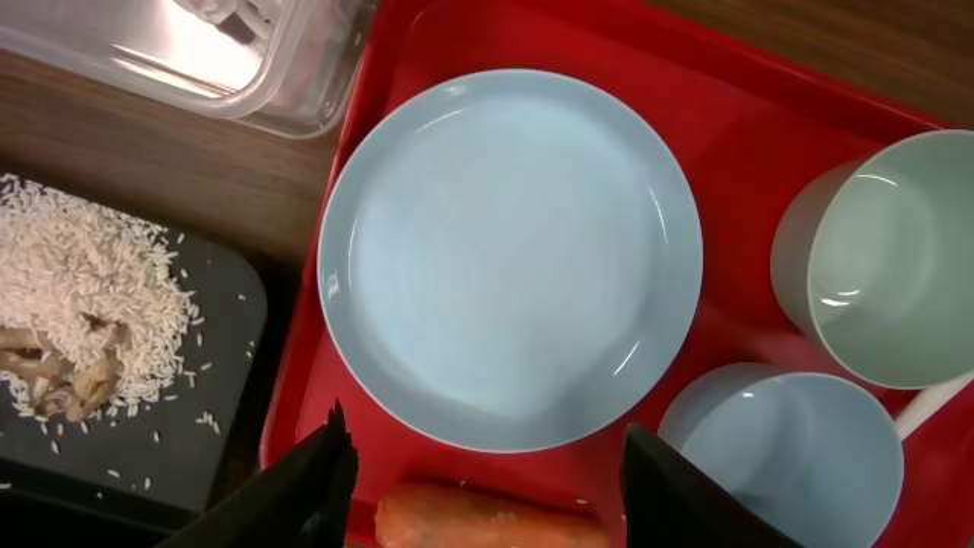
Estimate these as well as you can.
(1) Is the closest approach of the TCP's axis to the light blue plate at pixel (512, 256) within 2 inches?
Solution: Yep
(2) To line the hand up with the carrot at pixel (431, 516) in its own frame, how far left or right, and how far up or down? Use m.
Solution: 0.027 metres left and 0.145 metres down
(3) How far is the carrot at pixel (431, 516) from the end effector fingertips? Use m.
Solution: 0.177 metres
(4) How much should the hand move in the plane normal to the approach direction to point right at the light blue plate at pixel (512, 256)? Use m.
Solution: 0.013 metres right and 0.031 metres down
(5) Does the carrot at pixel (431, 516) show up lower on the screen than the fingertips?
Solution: Yep
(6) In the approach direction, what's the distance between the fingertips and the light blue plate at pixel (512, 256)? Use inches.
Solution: 6.4 inches
